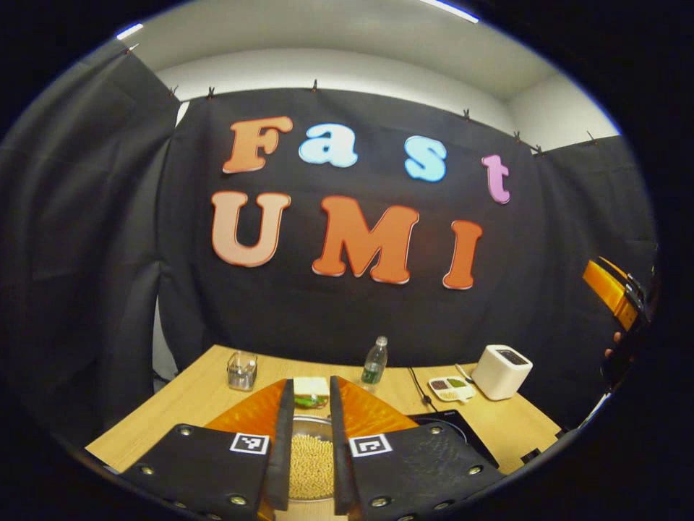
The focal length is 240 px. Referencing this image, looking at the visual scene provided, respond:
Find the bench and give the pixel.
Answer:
(187, 401)

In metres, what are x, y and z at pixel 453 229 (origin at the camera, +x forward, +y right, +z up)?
(0.718, 0.368, 0.117)

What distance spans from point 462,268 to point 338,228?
0.454 meters

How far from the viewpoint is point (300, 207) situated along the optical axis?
692 millimetres

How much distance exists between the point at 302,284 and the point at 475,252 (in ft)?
2.030

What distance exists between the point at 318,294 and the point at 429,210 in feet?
1.593

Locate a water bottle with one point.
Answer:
(374, 360)

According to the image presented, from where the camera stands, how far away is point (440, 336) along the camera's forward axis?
76.4 centimetres

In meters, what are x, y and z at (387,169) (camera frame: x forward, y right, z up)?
(0.696, 0.142, 0.337)

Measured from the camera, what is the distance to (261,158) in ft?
2.180

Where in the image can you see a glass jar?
(241, 371)

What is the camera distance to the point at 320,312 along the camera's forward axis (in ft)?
2.436

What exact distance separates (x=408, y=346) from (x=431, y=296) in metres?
0.224

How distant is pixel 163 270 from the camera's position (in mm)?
700

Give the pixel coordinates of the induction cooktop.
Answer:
(475, 445)

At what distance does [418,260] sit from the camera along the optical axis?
0.729 m

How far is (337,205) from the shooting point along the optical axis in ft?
2.251

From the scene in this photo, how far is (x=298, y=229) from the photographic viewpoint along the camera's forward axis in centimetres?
70.1
